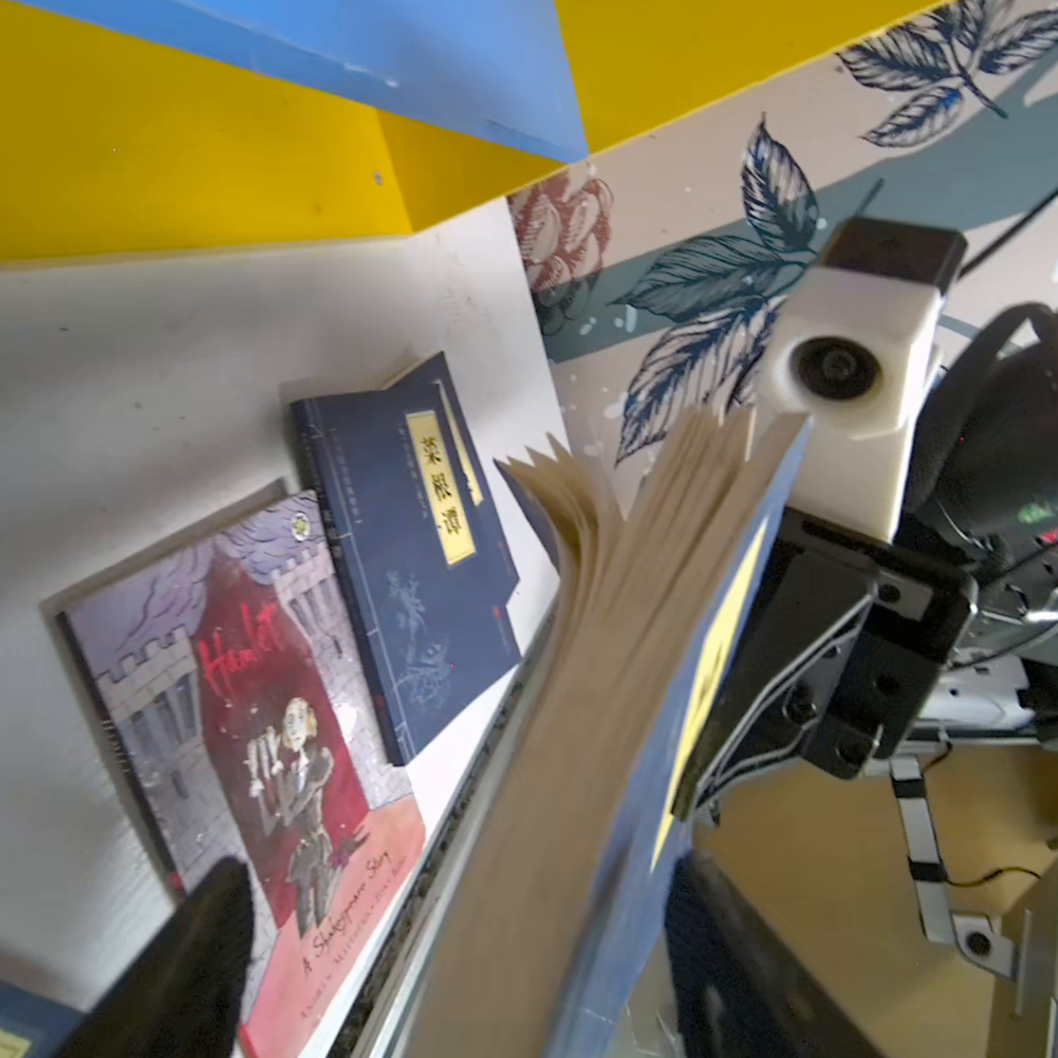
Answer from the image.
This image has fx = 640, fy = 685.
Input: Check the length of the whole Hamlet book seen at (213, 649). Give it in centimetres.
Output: roughly 20.0 cm
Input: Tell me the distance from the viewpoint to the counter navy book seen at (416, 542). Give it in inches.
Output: roughly 15.1 in
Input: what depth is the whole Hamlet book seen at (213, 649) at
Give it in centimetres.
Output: roughly 25.7 cm
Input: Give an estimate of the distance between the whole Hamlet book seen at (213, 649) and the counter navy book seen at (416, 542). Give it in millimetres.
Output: roughly 150 mm
